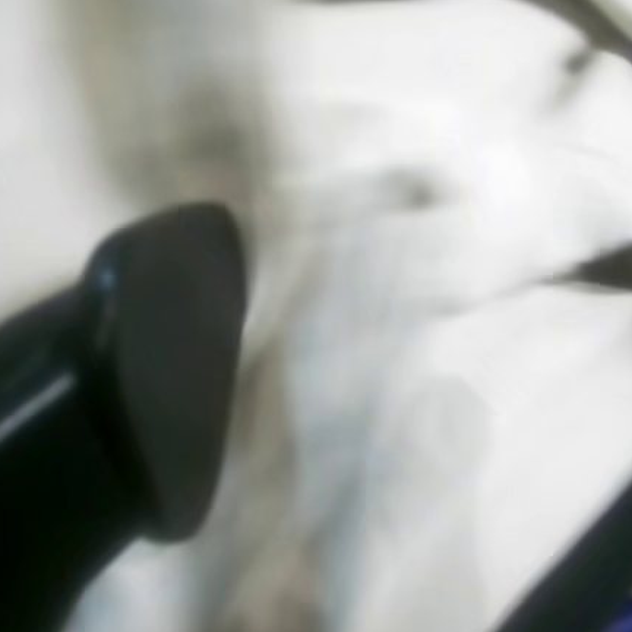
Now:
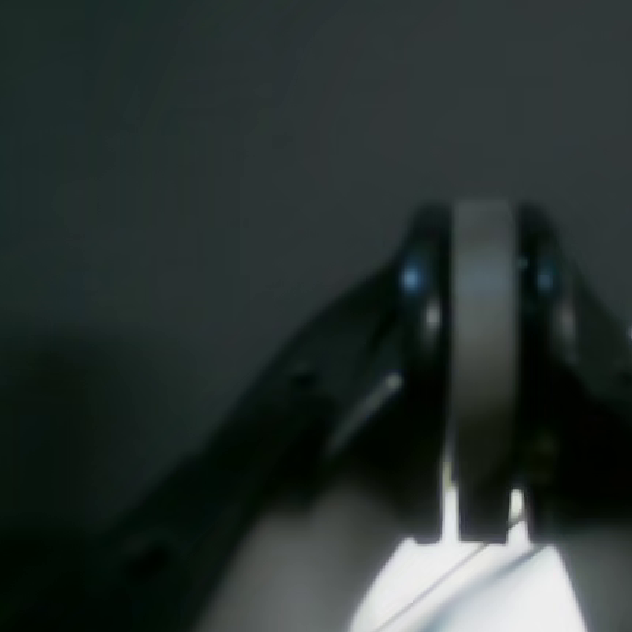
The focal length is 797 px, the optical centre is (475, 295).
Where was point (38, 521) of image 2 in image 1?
out of view
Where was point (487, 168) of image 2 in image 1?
out of view
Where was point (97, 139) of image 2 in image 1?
out of view
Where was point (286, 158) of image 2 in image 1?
out of view
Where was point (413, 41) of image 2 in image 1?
out of view
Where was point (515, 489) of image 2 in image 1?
on the gripper
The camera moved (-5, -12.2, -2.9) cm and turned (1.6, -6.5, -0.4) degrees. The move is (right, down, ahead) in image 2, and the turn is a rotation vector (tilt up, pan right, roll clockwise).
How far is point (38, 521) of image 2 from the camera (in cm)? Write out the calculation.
In image 1: out of view, so can't triangulate
Estimated depth ≈ 15.3 cm
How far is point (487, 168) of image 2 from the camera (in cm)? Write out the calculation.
In image 1: out of view, so can't triangulate
Estimated depth ≈ 20.1 cm
